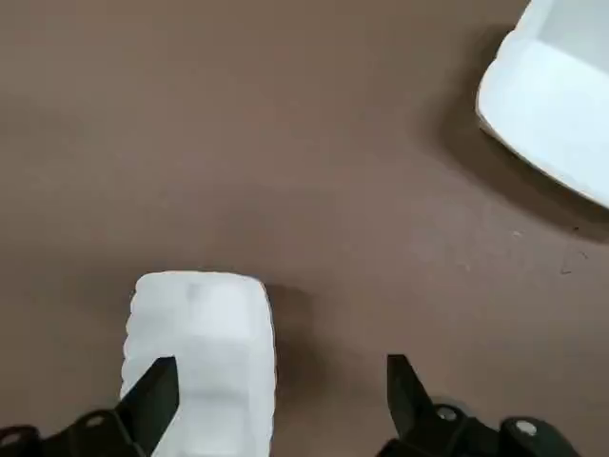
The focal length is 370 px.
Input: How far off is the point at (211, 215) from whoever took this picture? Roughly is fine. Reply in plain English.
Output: The range from the camera to the point at (211, 215) is 25 cm.
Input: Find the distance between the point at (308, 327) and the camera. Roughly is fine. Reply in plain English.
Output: The camera is separated from the point at (308, 327) by 24 cm.
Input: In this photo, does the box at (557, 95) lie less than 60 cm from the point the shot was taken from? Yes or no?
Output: Yes
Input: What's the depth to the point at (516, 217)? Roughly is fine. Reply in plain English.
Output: The point at (516, 217) appears at a camera distance of 24 cm.
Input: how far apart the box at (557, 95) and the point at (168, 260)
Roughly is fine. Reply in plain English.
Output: Between the box at (557, 95) and the point at (168, 260), the distance is 28 cm.
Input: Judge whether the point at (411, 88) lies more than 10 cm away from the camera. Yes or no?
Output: Yes
